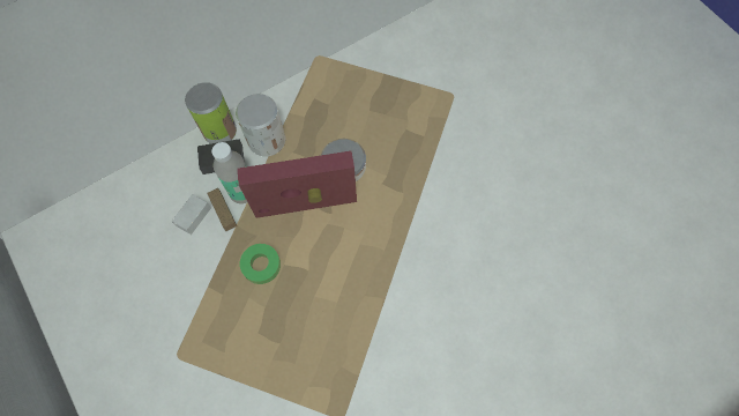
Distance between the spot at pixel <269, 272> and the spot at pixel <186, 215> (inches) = 7.4
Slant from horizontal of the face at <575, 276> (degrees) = 0
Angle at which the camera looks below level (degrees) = 67
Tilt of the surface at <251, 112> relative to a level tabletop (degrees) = 0
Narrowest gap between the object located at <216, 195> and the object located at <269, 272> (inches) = 2.2
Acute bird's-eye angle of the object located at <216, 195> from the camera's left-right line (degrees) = 62
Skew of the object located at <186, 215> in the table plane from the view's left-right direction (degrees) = 60
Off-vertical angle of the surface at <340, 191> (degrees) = 0
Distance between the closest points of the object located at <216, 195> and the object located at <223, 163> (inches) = 0.4
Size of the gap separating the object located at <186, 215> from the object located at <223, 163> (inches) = 1.5
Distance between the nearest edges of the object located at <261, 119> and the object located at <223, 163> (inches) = 2.0
